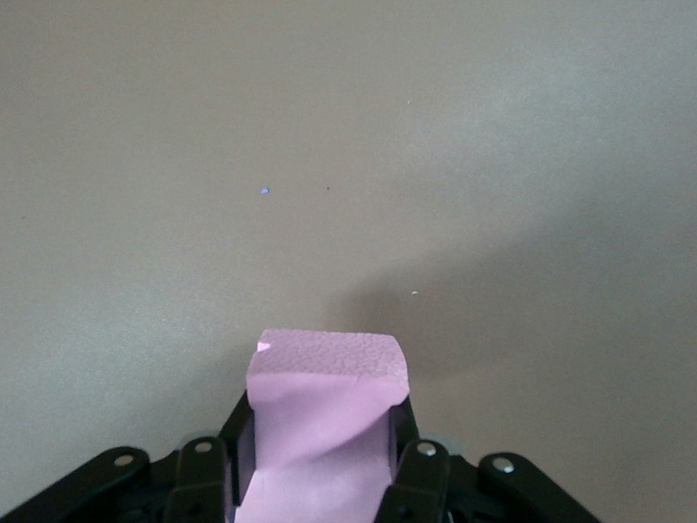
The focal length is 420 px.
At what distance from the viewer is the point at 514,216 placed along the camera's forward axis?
272mm

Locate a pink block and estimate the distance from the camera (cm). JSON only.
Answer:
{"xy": [322, 413], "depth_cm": 13.8}

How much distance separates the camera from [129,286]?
0.267m

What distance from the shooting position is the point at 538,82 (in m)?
0.269

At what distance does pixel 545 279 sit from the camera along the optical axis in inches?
10.76

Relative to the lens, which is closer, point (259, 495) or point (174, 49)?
point (259, 495)

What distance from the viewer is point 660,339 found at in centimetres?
27.6

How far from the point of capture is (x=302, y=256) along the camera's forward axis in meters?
0.269

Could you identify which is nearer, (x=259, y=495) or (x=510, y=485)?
(x=510, y=485)

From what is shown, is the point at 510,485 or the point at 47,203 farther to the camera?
the point at 47,203

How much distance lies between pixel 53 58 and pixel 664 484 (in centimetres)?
48.1

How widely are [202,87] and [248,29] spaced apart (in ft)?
0.153

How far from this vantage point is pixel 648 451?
0.913ft

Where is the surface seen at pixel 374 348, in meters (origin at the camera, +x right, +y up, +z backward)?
(0.008, -0.031, -0.160)

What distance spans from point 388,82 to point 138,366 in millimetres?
241

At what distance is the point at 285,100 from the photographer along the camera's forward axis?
0.266 m

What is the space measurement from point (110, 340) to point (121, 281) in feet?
0.126

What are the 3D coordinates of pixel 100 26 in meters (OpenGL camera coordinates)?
(-0.157, 0.149, -0.261)
